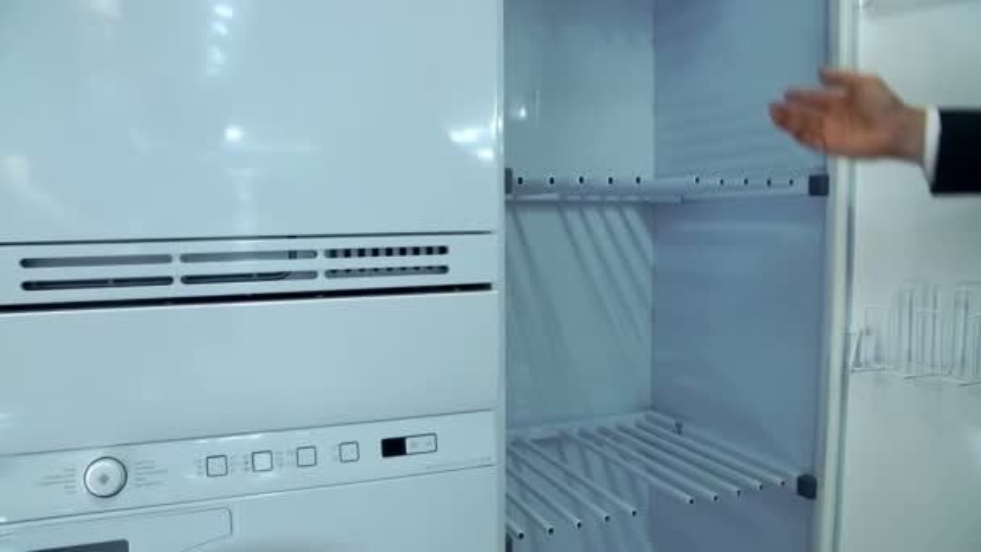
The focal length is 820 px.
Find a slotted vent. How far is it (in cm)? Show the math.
Location: (225, 268)
Edges: (18, 278), (447, 262)
Apparent span = sqrt((447 - 18)**2 + (278 - 262)**2) = 429 px
Real span ~ 52.0 cm
Depth = focal length * real span / apparent span = 820 * 52.0 / 429 = 99.4 cm
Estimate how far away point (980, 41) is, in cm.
129.0
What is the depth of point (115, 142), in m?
0.940
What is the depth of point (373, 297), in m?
1.047
